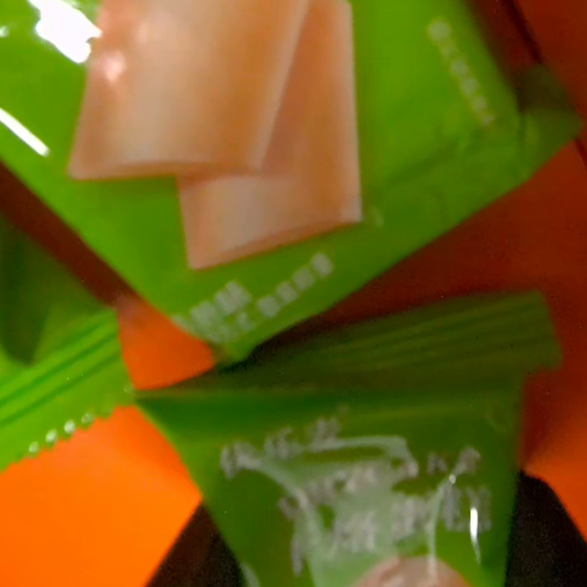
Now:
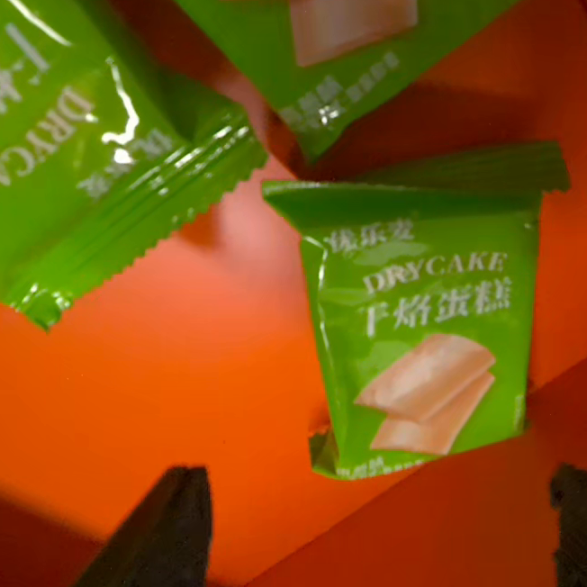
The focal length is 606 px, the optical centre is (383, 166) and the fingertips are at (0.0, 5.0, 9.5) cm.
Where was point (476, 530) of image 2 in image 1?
out of view
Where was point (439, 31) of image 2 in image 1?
[391, 229]
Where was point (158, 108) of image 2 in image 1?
out of view
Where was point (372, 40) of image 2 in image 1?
[295, 239]
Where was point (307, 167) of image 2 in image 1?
[205, 380]
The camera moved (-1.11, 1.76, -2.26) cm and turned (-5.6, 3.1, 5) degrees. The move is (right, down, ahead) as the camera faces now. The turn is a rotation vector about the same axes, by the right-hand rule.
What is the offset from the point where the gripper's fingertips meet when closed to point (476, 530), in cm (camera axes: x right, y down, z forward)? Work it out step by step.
Match in image 1: out of view, so can't triangulate
Depth ≈ 13.2 cm
Right of the camera ≈ 2.0 cm
Down from the camera ≈ 7.4 cm
Offset = (right, down, depth) - fingertips = (2.0, 7.4, 13.2) - (0.0, 5.0, 9.5) = (2.0, 2.4, 3.7) cm
Between the fingers? no
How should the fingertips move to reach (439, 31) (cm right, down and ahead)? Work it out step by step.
Match in image 1: (391, 229)
Lens distortion: small, but non-square pixels can throw off triangulation
Depth ≈ 8.8 cm
Right of the camera ≈ 0.8 cm
Down from the camera ≈ -1.8 cm
Offset = (right, down, depth) - fingertips = (0.8, -1.8, 8.8) - (0.0, 5.0, 9.5) = (0.8, -6.8, -0.7) cm
Between the fingers? no
